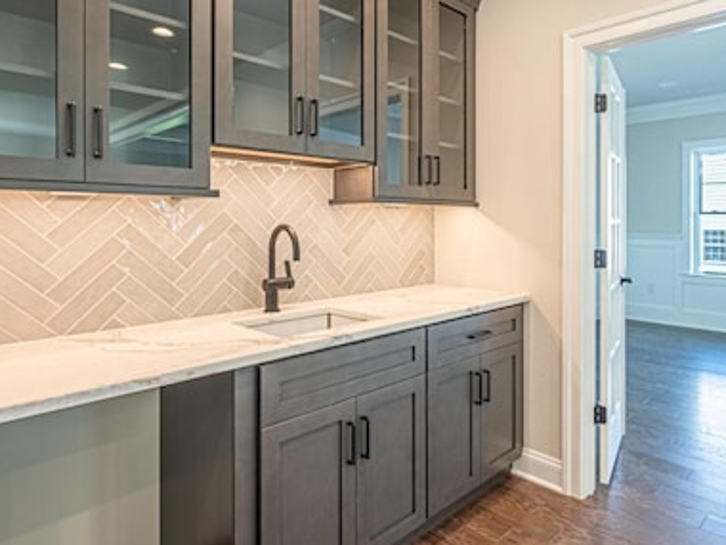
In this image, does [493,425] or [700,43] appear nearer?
[493,425]

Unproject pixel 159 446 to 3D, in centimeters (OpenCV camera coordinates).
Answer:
(-73, 63, 206)

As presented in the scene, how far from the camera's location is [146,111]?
1.66 meters

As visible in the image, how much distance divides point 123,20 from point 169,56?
0.15 metres

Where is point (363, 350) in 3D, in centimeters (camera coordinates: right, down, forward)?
(2, 27, 183)

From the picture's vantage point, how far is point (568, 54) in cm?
219

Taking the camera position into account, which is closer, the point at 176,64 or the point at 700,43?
the point at 176,64

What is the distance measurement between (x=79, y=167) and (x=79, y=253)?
43 centimetres

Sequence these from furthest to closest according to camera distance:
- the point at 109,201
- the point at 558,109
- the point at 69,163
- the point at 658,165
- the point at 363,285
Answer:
1. the point at 658,165
2. the point at 363,285
3. the point at 558,109
4. the point at 109,201
5. the point at 69,163

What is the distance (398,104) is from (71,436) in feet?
6.00

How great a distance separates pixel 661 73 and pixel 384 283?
400cm

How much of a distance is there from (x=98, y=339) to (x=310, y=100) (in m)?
1.12

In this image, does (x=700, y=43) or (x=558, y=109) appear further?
(x=700, y=43)

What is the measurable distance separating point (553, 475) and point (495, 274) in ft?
3.47

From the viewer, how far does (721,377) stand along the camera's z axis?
155 inches

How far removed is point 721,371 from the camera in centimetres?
409

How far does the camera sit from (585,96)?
2170 millimetres

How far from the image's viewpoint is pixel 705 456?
2669 millimetres

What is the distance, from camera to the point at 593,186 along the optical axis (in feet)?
7.44

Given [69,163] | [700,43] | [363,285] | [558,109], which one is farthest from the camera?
[700,43]

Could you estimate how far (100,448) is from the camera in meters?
1.98

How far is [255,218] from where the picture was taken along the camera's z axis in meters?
2.27

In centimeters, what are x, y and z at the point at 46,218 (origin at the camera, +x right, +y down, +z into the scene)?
(-102, -19, 181)
